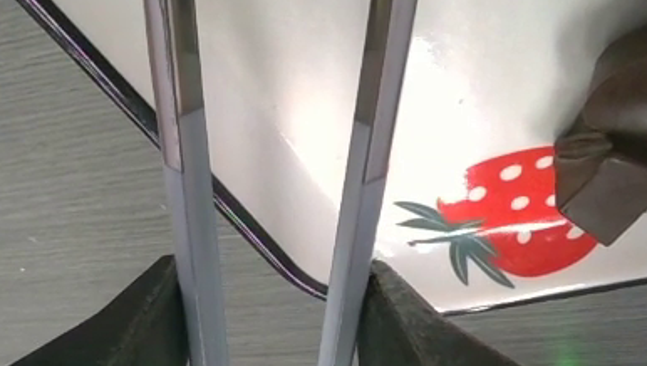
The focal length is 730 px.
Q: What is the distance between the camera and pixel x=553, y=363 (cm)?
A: 29.0 centimetres, roughly.
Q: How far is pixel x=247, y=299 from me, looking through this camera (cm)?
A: That's 27.0 centimetres.
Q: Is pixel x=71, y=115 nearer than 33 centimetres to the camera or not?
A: yes
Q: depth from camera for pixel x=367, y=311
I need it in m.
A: Roughly 0.115 metres.
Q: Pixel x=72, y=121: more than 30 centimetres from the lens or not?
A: no
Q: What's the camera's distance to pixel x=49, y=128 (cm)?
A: Estimated at 20.3 centimetres.
